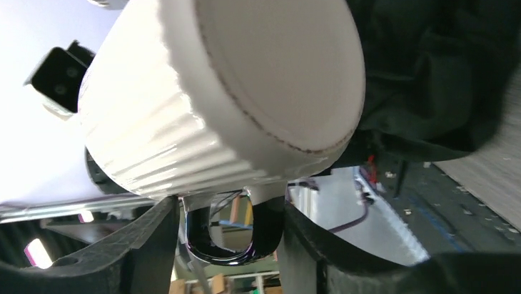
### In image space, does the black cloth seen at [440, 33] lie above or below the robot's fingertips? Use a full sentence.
In the photo, the black cloth seen at [440, 33] is above the robot's fingertips.

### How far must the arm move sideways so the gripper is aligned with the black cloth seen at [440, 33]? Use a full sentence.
The lateral move that lines the hand up with the black cloth seen at [440, 33] is 17.2 cm to the right.

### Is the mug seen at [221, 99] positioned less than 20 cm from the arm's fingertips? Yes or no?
yes

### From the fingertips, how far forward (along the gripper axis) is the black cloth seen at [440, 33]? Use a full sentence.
Along where the gripper points, the separation between its tips and the black cloth seen at [440, 33] is 15.7 cm.

